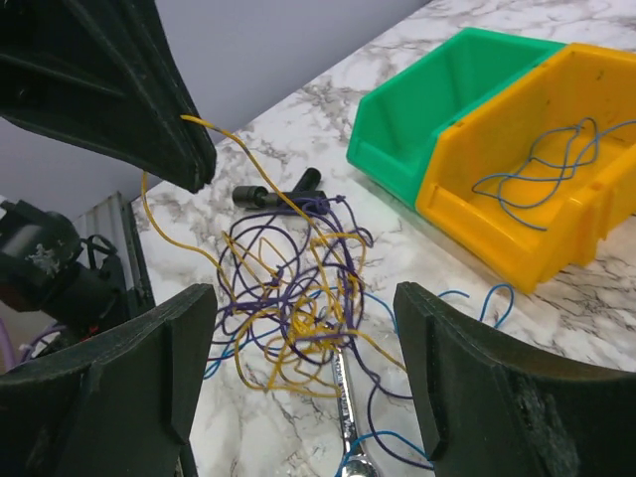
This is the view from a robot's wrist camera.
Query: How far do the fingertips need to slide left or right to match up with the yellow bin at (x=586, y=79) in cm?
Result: 22.4 centimeters right
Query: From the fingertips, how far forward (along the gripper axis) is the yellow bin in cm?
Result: ~21.9 centimeters
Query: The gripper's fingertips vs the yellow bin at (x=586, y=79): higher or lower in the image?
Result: lower
